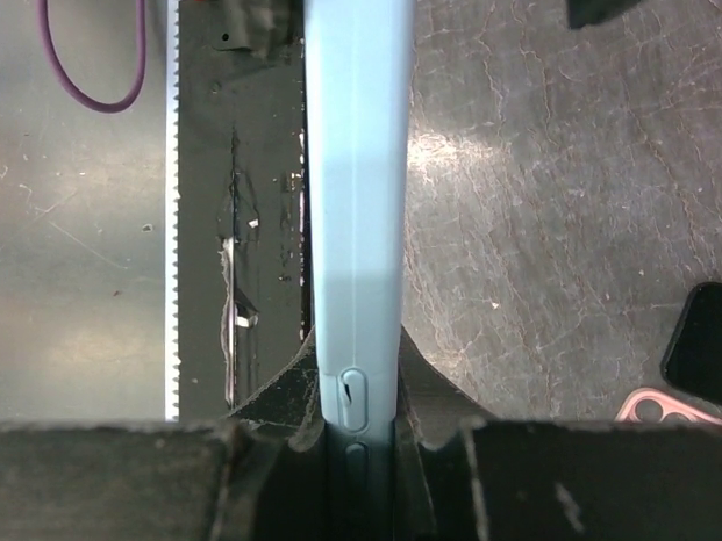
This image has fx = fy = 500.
### How long would a straight line from the spot at pixel 105,384 to the spot at pixel 428,368 be (m)?
0.431

### At what distance from the camera does the spot at pixel 316,466 appear (m)?
0.069

### Compare the depth of the spot at pixel 509,195 and the spot at pixel 691,523. Which is farther?
spot at pixel 509,195

### is the spot at pixel 331,502 nearer to camera compared to the spot at pixel 415,57
yes

### Check whether the spot at pixel 105,384 lies at a greater depth than the spot at pixel 428,368.
yes

